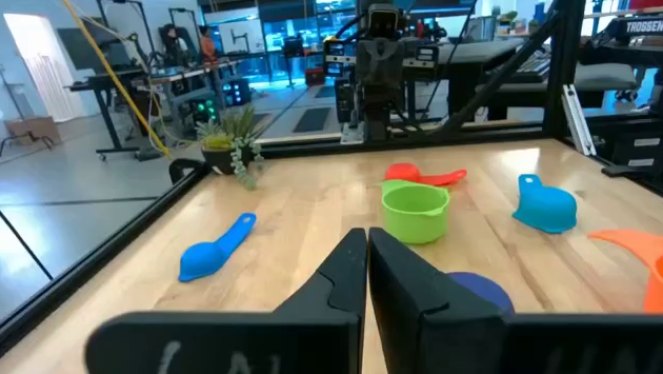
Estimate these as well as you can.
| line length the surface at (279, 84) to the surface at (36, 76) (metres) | 3.2 |
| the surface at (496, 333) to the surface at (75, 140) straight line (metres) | 6.5 |
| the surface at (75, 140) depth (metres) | 5.2 |
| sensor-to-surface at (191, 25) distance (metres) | 4.7 |
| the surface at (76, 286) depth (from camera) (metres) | 0.4 |
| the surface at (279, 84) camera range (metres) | 5.1 |
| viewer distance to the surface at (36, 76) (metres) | 4.5 |
